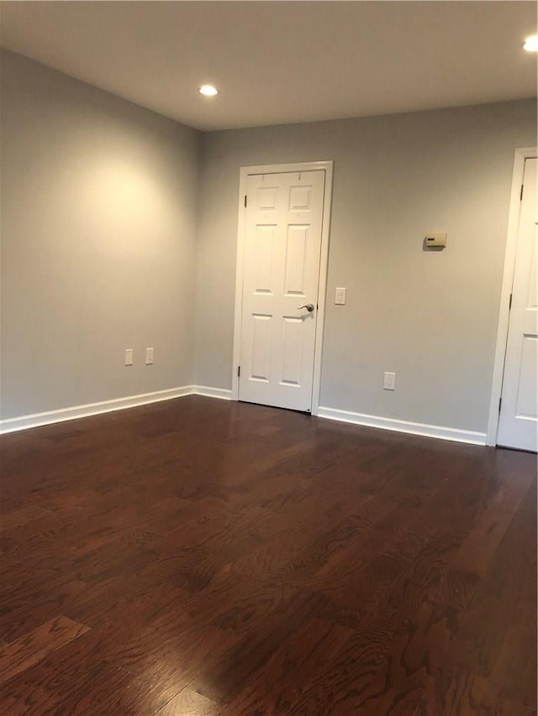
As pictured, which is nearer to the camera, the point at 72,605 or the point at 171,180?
the point at 72,605

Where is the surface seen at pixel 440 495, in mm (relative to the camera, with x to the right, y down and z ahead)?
(896, 719, 2861)

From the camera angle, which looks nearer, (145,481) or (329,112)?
(145,481)

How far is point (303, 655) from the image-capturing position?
1.55m

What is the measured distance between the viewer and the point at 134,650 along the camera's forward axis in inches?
60.1

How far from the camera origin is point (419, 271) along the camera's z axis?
400 cm

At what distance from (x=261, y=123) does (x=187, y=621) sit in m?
3.85

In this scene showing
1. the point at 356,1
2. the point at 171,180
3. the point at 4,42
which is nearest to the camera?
the point at 356,1

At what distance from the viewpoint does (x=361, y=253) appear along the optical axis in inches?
165

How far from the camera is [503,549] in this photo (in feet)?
7.47

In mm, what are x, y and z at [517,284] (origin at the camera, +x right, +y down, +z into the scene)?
(1666, -496, 3682)

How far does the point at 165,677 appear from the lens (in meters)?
1.43

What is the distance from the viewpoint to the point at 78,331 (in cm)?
392

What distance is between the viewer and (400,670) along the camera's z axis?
1.51m

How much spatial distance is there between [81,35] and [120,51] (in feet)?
0.78

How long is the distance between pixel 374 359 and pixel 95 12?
9.30ft

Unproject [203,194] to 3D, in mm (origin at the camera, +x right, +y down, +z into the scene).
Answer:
(-586, -1454, 4871)

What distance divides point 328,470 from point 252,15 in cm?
237

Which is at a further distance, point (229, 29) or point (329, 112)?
point (329, 112)

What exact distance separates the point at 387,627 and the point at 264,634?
1.27 ft

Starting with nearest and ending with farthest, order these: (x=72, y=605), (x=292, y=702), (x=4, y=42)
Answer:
(x=292, y=702) < (x=72, y=605) < (x=4, y=42)

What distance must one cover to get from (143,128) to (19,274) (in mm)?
1578

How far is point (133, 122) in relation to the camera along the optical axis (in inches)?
163
